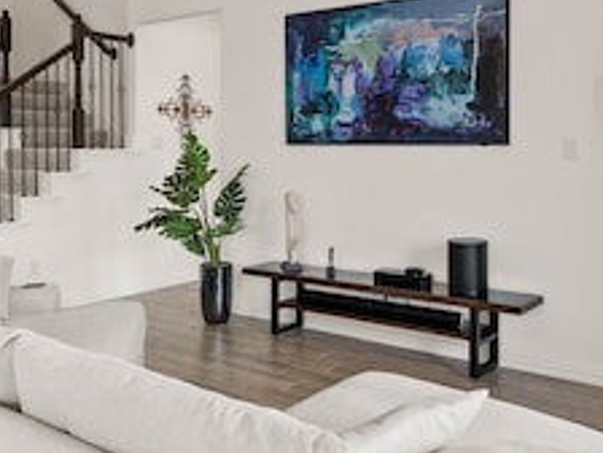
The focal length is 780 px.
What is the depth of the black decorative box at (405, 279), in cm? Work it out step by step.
Opposite edges: (372, 273), (432, 281)
True size ≈ 35.8 cm
Size in pixels = √((432 − 372)² + (281 − 273)²) = 61 px
Depth = focal length × true size / size in pixels = 780 × 35.8 / 61 = 457.8 cm
